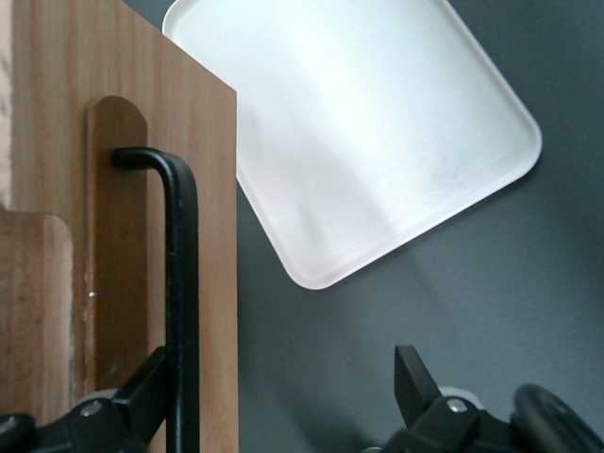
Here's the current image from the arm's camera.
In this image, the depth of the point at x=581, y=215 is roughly 30.3 cm.
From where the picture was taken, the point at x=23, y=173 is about 11.9 cm away.
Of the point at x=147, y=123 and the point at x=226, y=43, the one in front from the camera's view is the point at x=147, y=123.
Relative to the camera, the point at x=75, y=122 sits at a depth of 13.8 cm.
